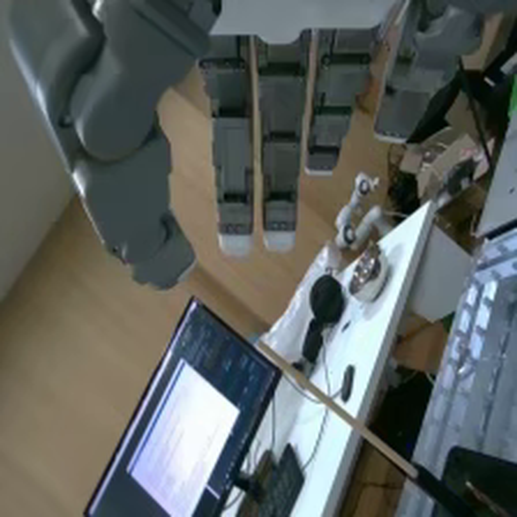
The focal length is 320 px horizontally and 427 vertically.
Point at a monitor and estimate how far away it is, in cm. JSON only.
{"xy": [185, 444], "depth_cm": 89.6}
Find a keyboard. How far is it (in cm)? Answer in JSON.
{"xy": [285, 488], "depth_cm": 70.4}
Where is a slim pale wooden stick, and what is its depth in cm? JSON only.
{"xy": [375, 441], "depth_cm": 22.6}
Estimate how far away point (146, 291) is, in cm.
265.3
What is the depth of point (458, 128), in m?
2.02
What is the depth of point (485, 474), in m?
0.22
